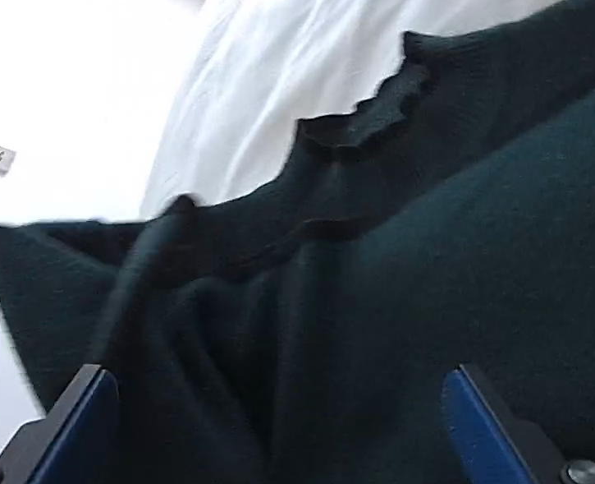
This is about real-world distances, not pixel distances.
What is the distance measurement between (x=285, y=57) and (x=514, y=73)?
11.82 inches

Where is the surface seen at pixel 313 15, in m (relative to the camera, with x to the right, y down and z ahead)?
(0.015, -0.196, 0.406)

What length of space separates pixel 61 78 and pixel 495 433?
6.006ft

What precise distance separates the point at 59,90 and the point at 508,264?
69.05 inches

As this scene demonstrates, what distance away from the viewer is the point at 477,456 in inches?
3.58

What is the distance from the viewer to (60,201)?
1435 millimetres

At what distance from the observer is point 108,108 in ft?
5.386

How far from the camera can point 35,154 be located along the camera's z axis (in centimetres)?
143.5

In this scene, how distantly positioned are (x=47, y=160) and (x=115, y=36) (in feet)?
2.074

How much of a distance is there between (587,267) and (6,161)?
1.616 metres

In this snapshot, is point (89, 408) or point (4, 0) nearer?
point (89, 408)

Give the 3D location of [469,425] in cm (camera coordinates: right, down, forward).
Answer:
(3.6, 3.8, 9.5)

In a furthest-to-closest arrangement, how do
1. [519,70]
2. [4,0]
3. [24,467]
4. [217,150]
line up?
[4,0] > [217,150] > [519,70] > [24,467]

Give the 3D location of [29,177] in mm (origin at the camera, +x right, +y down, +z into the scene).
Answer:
(-834, -200, 1402)

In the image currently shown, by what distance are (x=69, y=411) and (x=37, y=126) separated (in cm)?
165.1

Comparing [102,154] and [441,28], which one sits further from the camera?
[102,154]

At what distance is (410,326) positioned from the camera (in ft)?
0.517

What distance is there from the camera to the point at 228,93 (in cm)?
56.5

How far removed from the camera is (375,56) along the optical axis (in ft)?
0.940

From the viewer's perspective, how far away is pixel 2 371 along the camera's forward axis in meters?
1.179

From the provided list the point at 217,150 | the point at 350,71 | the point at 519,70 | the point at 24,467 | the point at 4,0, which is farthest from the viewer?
the point at 4,0

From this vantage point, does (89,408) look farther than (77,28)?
No

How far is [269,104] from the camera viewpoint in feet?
1.389
